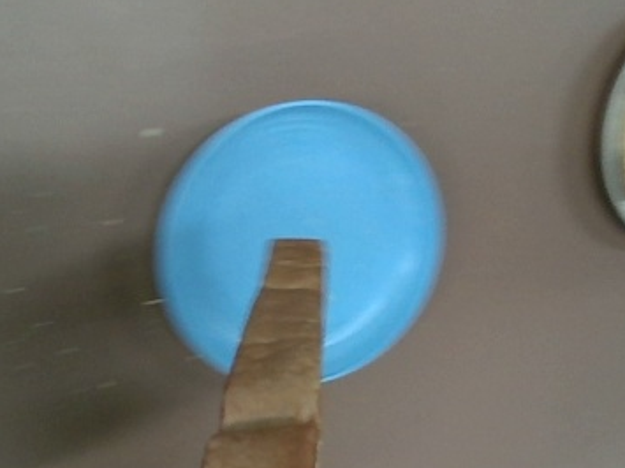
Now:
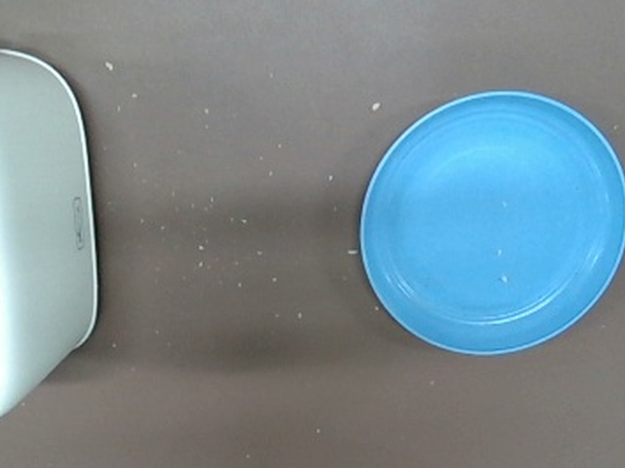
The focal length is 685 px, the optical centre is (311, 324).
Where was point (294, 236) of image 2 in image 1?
[82, 296]
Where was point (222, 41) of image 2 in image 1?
out of view
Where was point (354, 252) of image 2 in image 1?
[157, 302]
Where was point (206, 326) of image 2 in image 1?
out of view
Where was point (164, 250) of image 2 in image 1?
out of view
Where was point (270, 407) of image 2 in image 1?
out of view
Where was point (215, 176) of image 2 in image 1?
out of view
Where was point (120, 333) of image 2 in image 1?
out of view
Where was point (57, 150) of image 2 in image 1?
out of view
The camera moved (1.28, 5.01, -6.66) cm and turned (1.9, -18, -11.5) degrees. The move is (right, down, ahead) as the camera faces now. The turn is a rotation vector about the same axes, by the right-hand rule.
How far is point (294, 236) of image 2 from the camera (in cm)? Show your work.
Match in image 1: (82, 296)
Lens distortion: small
Without the rotation = (82, 296) rotated by (-1.9, 18, 11.5) degrees = (311, 298)
Shift in y = 298 - 236 = 62 px
Pixels from centre = 298 - 324 = -26 px
Depth = (focal length * move down - pixels from centre * move ahead) / shift = (685 * 5.01 - (-26) * (-6.66)) / 62 = (3431.85 - 173.16) / 62 = 3258.69 / 62 = 52.6 cm
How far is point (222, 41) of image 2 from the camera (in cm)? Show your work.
Match in image 1: out of view, so can't triangulate
Depth ~ 48.5 cm
